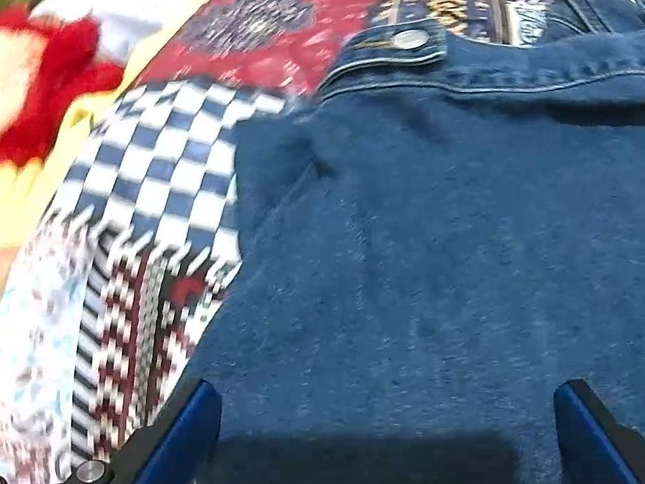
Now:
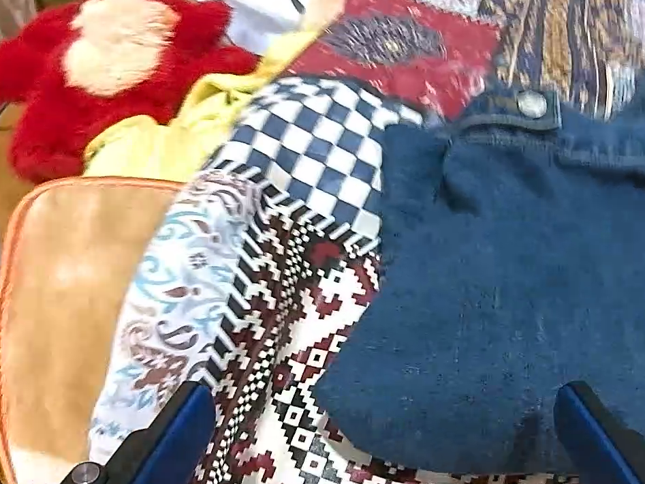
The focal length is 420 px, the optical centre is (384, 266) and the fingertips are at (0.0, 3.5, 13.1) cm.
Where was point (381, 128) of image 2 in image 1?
[230, 128]
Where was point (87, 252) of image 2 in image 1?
out of view
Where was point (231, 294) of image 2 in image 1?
[77, 367]
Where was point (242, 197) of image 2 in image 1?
[75, 250]
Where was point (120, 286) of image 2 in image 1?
out of view
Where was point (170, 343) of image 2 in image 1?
[28, 433]
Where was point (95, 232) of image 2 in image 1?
out of view
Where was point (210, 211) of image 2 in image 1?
[42, 277]
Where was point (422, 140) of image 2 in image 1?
[279, 131]
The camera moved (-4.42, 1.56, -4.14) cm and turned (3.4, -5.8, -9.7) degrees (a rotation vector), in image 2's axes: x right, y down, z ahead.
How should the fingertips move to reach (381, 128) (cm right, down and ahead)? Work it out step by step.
Match in image 1: (230, 128)
Lens distortion: too large to triangulate
Depth ~ 25.1 cm
Right of the camera ~ -0.2 cm
Down from the camera ~ -8.6 cm
Offset = (right, down, depth) - fingertips = (-0.2, -8.6, 25.1) - (0.0, 3.5, 13.1) = (-0.2, -12.1, 12.0) cm
Between the fingers? no
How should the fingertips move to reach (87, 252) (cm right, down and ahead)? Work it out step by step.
Match in image 1: out of view, so can't triangulate
Depth ~ 15.9 cm
Right of the camera ~ -13.8 cm
Down from the camera ~ -0.7 cm
Offset = (right, down, depth) - fingertips = (-13.8, -0.7, 15.9) - (0.0, 3.5, 13.1) = (-13.8, -4.2, 2.8) cm
Between the fingers? no
